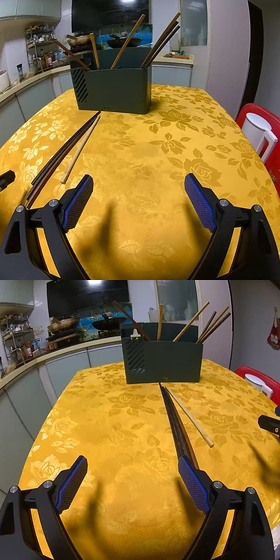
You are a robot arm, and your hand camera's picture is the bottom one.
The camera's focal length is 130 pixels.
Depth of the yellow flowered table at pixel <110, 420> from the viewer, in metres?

It's roughly 0.232 m from the lens.

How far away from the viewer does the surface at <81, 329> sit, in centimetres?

I'd say 111.1 cm.

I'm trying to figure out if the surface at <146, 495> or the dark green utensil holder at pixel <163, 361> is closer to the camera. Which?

Should be the surface at <146, 495>.

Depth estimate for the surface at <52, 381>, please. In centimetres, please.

Somewhere near 88.3 cm.

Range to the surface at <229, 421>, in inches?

The depth is 8.3 in.

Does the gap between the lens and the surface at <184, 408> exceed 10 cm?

yes

